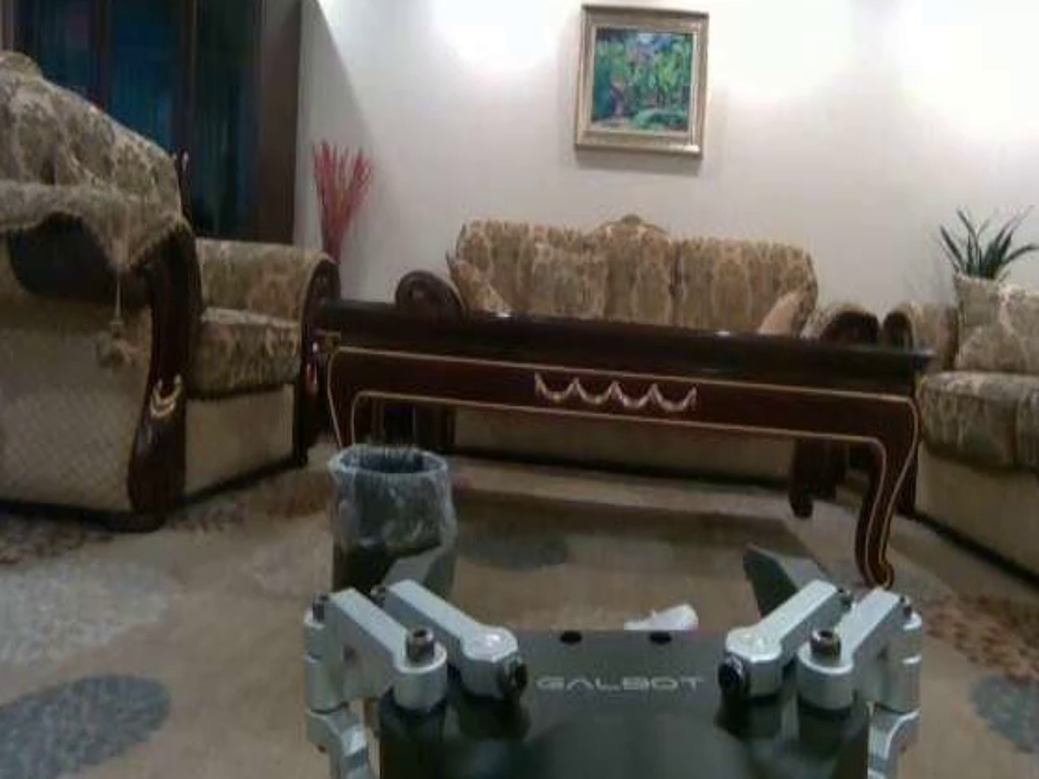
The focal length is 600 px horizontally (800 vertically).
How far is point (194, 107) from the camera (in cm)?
349.5
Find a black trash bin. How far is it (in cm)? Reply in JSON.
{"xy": [391, 507], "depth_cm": 109.9}
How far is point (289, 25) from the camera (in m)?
3.67
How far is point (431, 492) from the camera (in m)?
1.14
